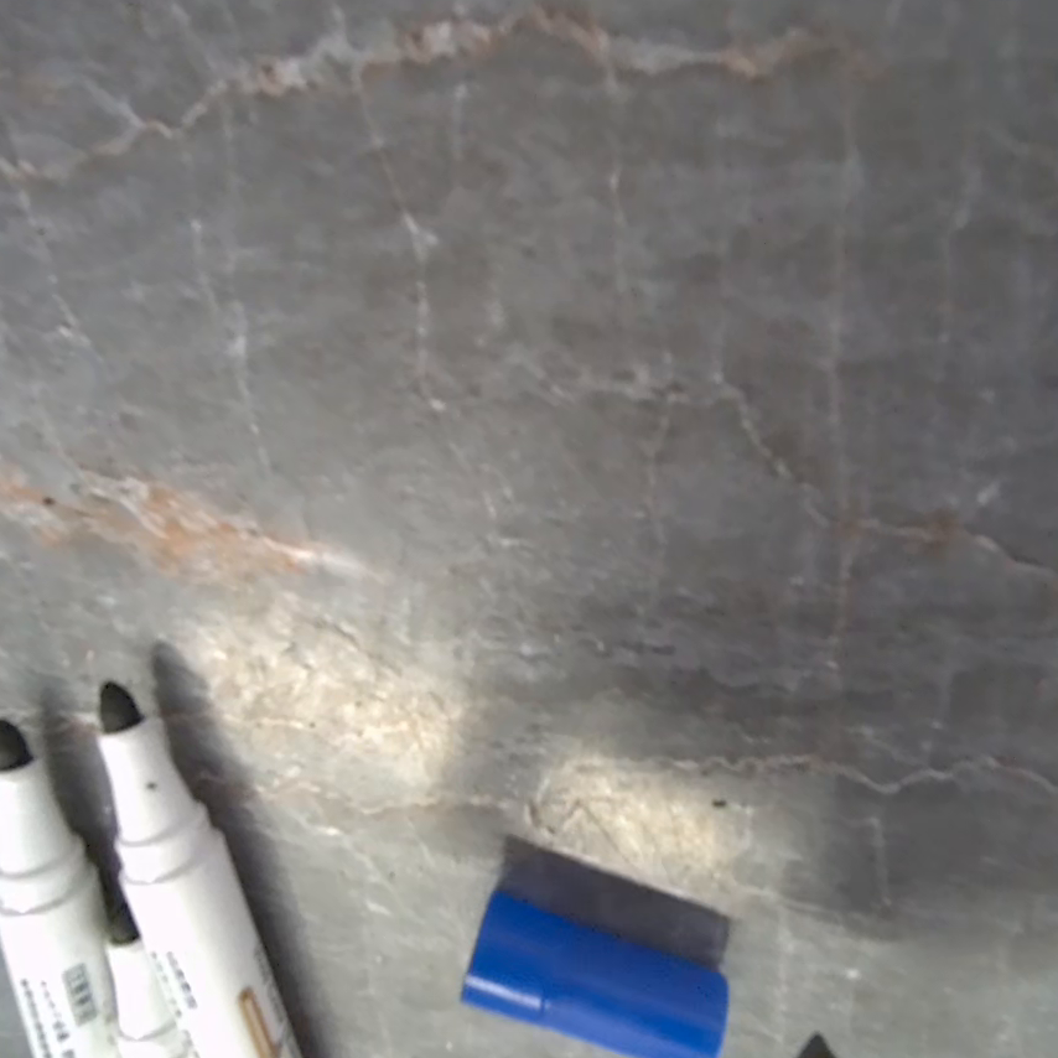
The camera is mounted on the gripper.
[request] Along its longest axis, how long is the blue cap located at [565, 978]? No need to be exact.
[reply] Around 35 millimeters
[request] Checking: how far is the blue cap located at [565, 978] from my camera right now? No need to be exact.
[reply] Around 111 millimeters
